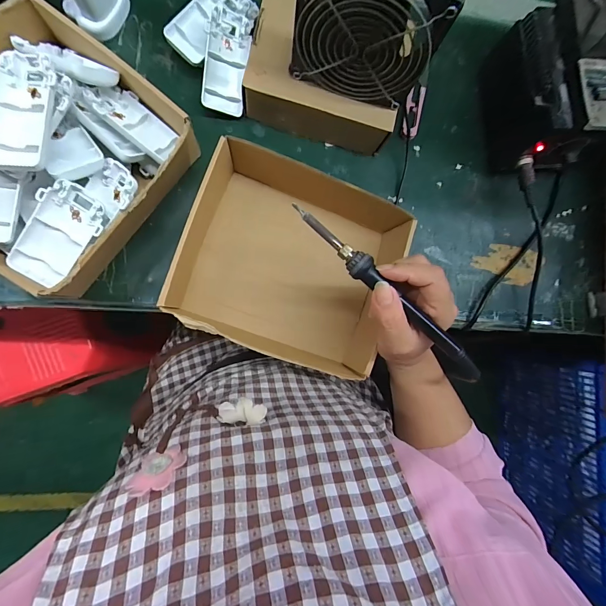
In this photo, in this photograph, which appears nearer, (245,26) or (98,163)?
(98,163)

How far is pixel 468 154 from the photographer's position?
41.3cm

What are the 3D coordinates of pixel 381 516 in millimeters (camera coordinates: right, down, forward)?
(51, 139, 213)

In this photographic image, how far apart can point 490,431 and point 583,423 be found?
36.3 centimetres

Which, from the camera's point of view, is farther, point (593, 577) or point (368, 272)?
point (593, 577)

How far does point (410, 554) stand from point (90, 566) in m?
0.184

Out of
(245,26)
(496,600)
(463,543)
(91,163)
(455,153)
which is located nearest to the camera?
(496,600)

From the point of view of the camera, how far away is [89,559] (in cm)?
18.5

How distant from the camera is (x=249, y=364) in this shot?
412 mm

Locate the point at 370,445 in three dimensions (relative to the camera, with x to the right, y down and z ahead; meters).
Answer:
(0.053, 0.112, 0.257)

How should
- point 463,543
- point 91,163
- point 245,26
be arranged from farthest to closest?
1. point 245,26
2. point 91,163
3. point 463,543

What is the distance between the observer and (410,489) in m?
0.229

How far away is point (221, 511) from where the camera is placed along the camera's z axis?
8.19 inches

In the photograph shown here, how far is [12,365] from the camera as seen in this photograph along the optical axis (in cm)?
58.8

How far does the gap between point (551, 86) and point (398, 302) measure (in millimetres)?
303

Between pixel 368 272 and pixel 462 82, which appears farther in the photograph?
pixel 462 82

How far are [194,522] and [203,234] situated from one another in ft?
0.891

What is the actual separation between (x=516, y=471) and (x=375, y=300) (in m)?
1.140

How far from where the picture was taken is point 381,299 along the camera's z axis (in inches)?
10.29

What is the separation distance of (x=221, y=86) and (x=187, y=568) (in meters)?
0.421

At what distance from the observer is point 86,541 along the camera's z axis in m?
0.194

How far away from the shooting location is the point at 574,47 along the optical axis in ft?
1.079

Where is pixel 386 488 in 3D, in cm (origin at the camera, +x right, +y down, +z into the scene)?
(5.8, 13.0, 22.9)
